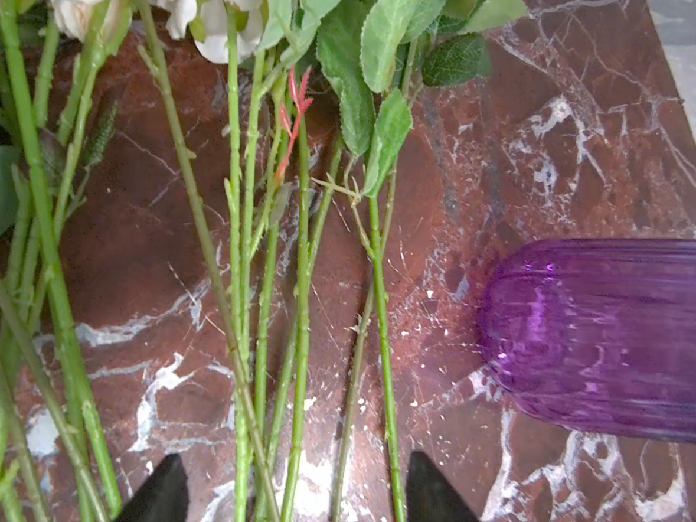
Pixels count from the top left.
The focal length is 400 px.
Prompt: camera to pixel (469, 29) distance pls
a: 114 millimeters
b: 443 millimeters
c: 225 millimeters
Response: c: 225 millimeters

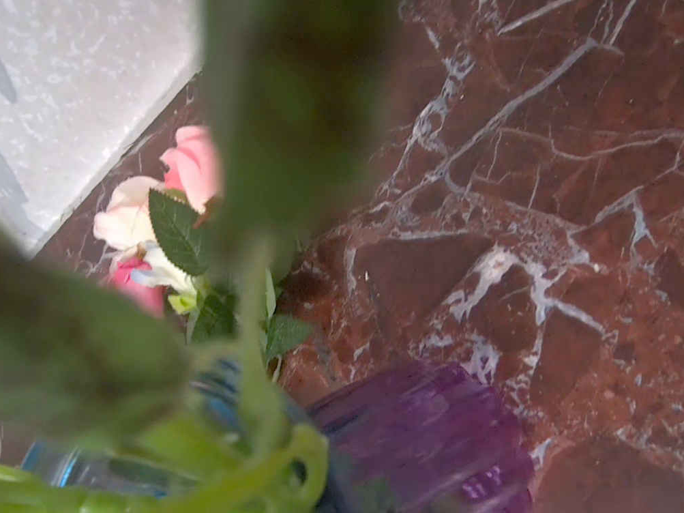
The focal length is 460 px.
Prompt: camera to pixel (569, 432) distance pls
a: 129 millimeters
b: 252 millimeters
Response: b: 252 millimeters

